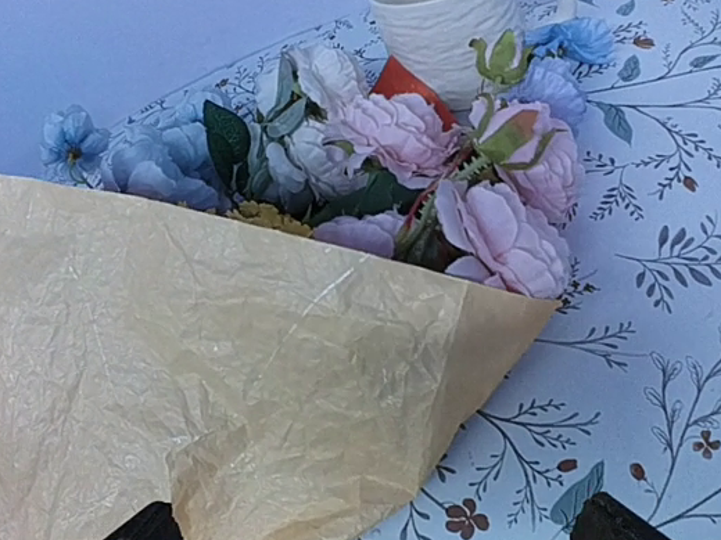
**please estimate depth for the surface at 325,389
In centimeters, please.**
17.9 centimeters

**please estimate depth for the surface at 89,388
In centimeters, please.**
20.4 centimeters

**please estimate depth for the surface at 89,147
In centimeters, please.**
34.6 centimeters

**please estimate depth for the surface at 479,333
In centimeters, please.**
16.5 centimeters

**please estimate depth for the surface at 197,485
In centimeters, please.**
19.5 centimeters

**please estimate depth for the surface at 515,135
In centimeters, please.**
16.9 centimeters

